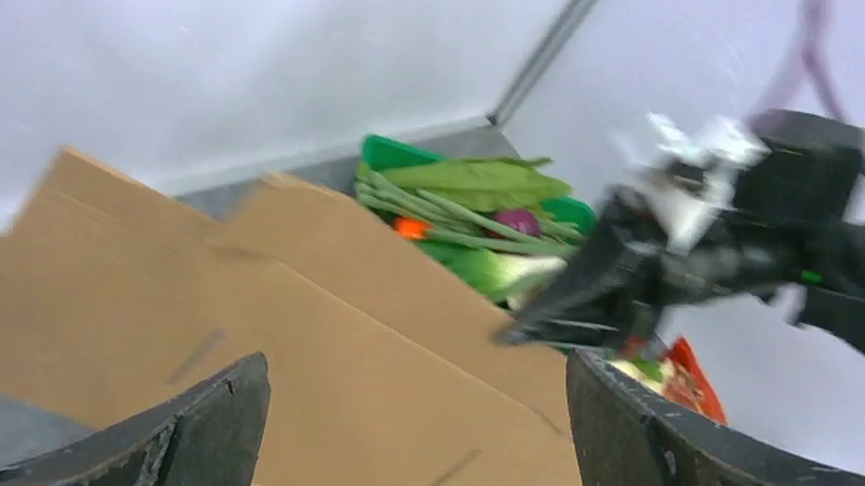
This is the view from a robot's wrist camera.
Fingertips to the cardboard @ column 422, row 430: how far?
Estimated at 32.3 cm.
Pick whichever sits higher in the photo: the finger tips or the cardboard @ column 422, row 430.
The finger tips are higher in the photo.
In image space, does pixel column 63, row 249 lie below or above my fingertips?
In the picture, pixel column 63, row 249 is above the fingertips.
